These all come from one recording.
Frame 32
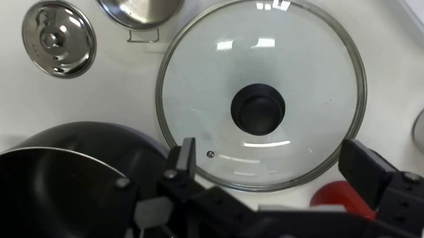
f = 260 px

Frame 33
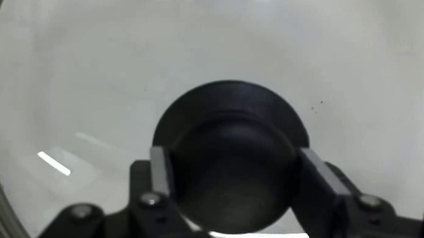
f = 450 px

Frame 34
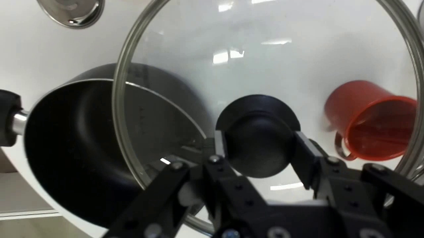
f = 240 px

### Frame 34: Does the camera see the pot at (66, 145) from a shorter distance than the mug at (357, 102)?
No.

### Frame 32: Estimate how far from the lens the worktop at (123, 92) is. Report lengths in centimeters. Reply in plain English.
35.4 cm, roughly.

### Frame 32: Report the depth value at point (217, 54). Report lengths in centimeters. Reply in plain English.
Maybe 32.3 cm.

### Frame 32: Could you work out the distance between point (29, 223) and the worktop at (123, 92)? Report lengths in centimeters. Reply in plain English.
I get 24.2 cm.

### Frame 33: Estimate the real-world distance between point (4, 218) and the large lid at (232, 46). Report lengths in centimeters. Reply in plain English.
~16.1 cm

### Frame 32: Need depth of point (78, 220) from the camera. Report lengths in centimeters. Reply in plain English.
Roughly 42.0 cm from the viewpoint.

